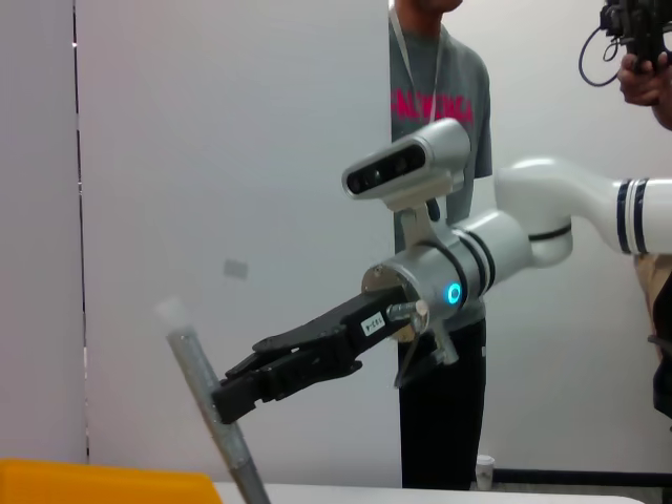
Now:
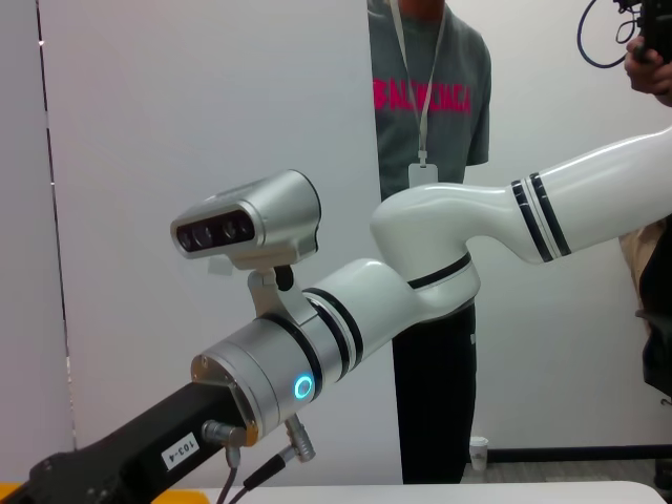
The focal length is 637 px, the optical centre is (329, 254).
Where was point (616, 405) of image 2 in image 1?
[625, 431]
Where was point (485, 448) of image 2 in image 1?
[491, 467]
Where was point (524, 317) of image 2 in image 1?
[535, 337]
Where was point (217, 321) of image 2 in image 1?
[229, 321]
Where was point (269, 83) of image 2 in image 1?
[290, 94]
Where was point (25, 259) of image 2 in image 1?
[49, 252]
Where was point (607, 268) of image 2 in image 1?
[621, 292]
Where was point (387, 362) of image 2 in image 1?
[392, 369]
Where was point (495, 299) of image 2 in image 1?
[506, 318]
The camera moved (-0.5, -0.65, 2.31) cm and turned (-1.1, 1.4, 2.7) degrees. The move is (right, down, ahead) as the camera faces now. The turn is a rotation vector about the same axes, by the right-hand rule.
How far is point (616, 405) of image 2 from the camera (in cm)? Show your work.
In image 1: (625, 431)
Lens distortion: small
With the camera's turn undone = (625, 431) rotated by (1.1, -1.4, -2.7) degrees = (612, 403)
Shift in x = 612 - 616 = -4 px, too small to triangulate
Depth by eye ~ 249.9 cm
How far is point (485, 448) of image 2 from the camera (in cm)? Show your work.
In image 1: (491, 467)
Lens distortion: small
With the camera's turn undone = (491, 467) rotated by (1.1, -1.4, -2.7) degrees = (483, 445)
Shift in y = 445 - 448 = -3 px, too small to triangulate
Depth by eye ~ 260.8 cm
